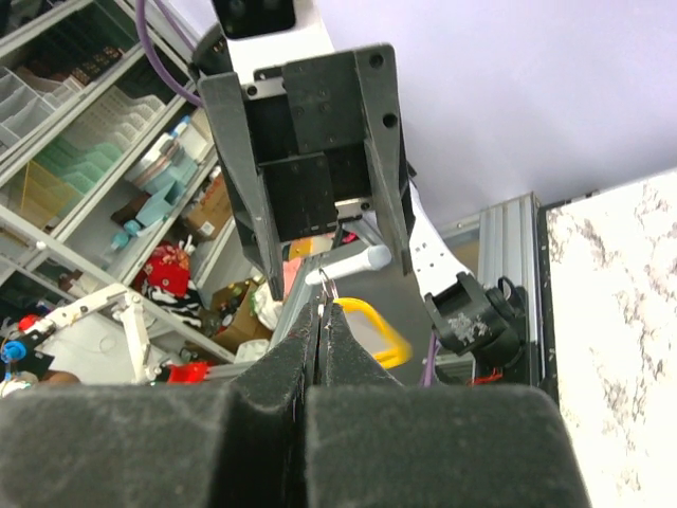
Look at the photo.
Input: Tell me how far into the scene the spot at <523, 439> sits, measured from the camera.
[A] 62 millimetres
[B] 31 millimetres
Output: [B]
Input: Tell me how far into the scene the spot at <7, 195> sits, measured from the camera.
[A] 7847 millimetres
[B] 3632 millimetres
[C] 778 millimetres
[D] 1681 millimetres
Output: [D]
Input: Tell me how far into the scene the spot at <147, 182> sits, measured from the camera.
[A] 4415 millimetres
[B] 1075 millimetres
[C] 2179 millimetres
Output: [C]
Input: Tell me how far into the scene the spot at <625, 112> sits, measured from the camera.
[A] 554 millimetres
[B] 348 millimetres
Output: [A]
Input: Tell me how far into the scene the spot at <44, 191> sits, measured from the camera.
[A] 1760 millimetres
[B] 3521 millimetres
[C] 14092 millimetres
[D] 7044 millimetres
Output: [A]
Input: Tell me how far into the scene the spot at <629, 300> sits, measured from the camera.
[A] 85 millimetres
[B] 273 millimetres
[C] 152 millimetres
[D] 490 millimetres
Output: [D]
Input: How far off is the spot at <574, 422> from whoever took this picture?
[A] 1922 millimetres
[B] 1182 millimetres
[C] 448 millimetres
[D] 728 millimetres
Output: [C]
